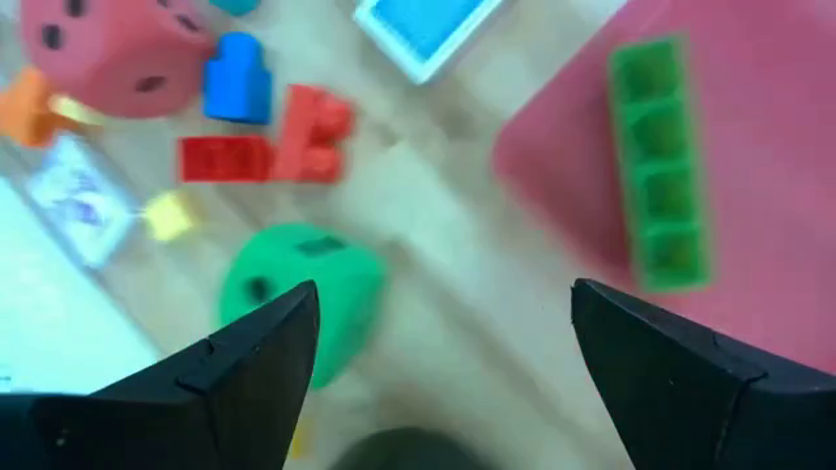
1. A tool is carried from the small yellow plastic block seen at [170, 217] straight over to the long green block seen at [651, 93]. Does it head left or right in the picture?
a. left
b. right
b.
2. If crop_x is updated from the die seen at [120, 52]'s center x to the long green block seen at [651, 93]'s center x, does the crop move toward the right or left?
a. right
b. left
a.
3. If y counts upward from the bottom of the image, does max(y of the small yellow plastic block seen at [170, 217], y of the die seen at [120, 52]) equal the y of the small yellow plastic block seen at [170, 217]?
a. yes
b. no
b.
